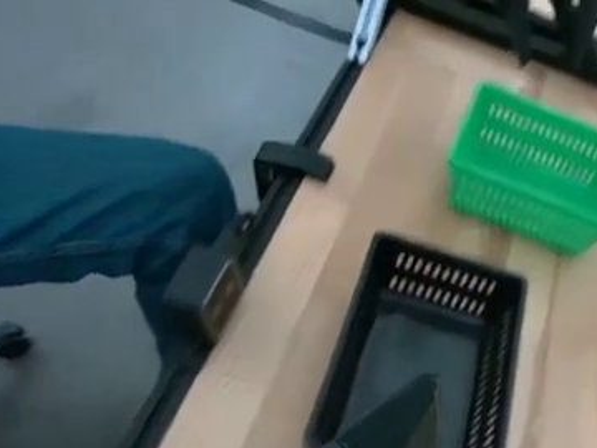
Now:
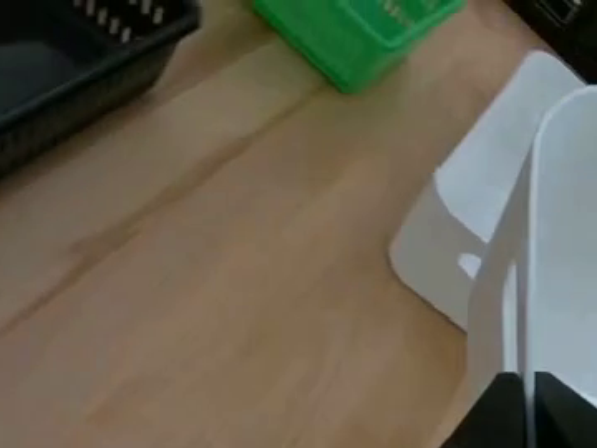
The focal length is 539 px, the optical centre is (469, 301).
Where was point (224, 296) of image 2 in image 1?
out of view
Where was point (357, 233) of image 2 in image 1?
out of view
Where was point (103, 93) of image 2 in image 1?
[494, 362]
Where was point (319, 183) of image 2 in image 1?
out of view
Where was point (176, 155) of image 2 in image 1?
[520, 368]
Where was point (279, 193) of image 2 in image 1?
[584, 362]
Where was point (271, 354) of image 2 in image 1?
out of view
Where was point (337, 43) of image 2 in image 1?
[570, 232]
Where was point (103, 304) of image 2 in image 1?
out of view
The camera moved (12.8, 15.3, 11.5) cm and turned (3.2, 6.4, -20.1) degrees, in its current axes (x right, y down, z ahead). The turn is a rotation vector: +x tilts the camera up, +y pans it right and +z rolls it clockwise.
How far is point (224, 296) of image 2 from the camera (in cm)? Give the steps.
Same point in image 1: out of view, so can't triangulate
Estimated depth: about 27.0 cm
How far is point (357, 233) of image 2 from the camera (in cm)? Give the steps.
Same point in image 1: out of view, so can't triangulate
Estimated depth: about 32.7 cm
